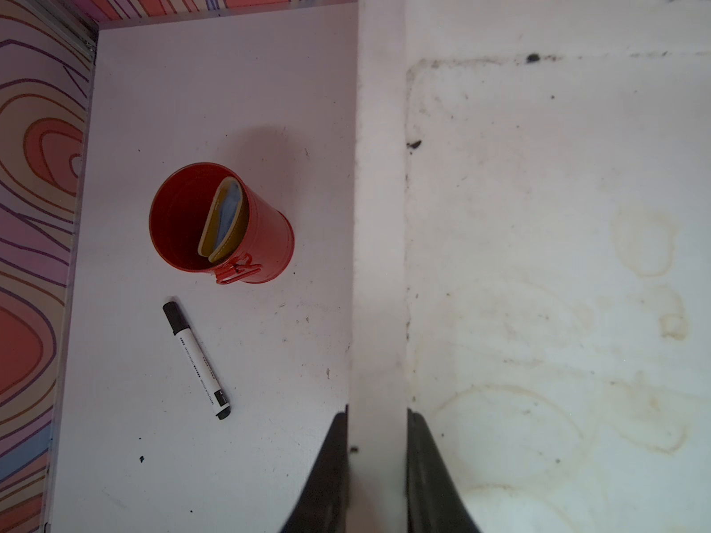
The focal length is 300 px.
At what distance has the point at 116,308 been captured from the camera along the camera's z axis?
0.400 meters

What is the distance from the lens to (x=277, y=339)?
1.188ft

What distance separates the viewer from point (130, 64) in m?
0.449

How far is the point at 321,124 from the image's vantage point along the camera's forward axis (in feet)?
1.282

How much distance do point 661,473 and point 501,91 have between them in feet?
0.513

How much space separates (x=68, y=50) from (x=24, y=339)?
392 mm

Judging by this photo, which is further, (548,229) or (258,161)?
(258,161)

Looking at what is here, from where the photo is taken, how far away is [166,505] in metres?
0.357

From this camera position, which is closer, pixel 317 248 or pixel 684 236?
pixel 684 236

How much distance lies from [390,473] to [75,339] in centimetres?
49.1

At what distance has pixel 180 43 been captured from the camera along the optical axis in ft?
1.447

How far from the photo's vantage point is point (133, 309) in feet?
1.299

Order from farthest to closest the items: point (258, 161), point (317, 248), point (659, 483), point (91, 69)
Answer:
point (91, 69) > point (258, 161) > point (317, 248) > point (659, 483)

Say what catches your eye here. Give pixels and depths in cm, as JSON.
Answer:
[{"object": "upright red cup", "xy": [270, 239], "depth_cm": 30.9}, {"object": "black-capped marker pen", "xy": [196, 360], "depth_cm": 36.5}]

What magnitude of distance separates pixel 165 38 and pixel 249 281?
37.5 centimetres

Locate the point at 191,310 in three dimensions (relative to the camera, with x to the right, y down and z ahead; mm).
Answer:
(-201, 51, 383)

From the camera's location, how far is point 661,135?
11.8 centimetres

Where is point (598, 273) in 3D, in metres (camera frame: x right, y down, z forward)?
(0.099, 0.003, 0.115)
